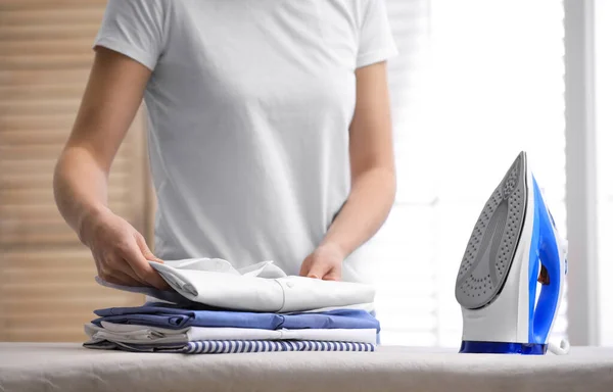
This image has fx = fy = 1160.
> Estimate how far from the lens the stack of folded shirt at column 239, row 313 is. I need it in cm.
149.3 cm.
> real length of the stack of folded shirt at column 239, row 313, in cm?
36.0 cm.
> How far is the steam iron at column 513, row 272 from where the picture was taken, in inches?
62.1 in.
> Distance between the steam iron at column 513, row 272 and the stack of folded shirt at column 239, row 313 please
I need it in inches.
14.9 in.
